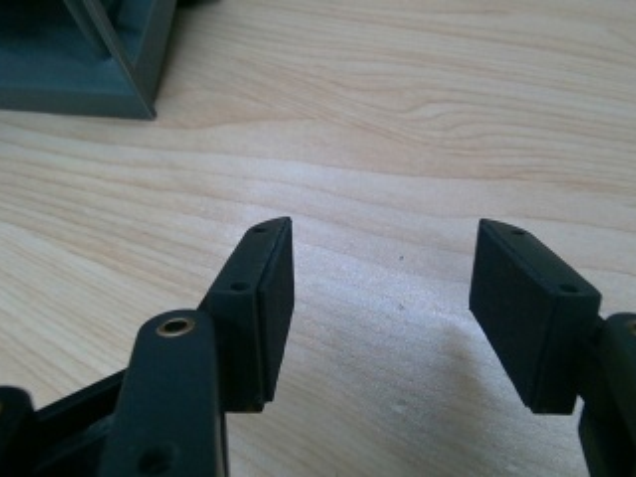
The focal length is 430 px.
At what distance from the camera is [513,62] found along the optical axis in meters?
0.173

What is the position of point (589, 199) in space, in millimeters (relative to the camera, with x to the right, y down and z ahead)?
(89, -13, 134)

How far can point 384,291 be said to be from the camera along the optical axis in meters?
0.127

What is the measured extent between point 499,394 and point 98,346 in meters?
0.113

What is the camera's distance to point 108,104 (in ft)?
0.583

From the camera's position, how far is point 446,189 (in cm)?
14.3

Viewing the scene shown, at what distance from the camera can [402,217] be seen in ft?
0.460

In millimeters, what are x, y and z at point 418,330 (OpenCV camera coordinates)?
(28, 26, 120)

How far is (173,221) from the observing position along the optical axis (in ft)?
0.497

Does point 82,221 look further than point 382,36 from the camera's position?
No

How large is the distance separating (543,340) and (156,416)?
2.38 inches

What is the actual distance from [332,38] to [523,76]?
8.5 centimetres

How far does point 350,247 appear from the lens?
137mm

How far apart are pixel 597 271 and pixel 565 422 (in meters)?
0.046

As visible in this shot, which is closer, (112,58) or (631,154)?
(631,154)

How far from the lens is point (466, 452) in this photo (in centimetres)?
10.2

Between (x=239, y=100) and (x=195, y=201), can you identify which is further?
(x=239, y=100)

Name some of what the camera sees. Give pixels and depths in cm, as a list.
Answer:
- rack [56,60]: 18.1 cm
